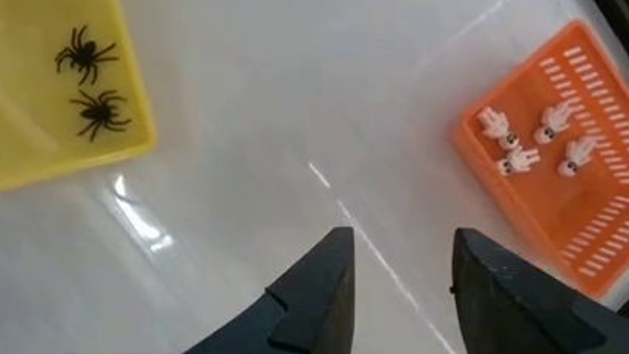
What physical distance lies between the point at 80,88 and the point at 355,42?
0.17 meters

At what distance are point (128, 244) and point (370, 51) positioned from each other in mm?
198

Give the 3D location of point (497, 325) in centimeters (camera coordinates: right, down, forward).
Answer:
(3.0, 2.4, 7.9)

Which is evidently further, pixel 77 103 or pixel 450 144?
pixel 450 144

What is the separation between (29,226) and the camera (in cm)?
30.7

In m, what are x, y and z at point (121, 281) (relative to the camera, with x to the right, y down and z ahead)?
(-0.115, 0.063, 0.315)

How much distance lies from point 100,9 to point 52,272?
6.19 inches

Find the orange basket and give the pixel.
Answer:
(579, 152)

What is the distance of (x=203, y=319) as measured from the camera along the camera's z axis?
322 mm

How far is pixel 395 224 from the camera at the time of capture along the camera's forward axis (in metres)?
0.34

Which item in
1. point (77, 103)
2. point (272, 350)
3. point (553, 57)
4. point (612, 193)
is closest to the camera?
point (272, 350)

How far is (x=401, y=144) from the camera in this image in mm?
341

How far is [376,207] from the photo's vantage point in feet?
1.11

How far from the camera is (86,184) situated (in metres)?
0.31

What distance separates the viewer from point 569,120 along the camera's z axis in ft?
1.16

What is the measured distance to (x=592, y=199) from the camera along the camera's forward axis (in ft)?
1.18

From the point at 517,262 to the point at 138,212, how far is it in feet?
0.89

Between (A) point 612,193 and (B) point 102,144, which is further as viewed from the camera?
(A) point 612,193
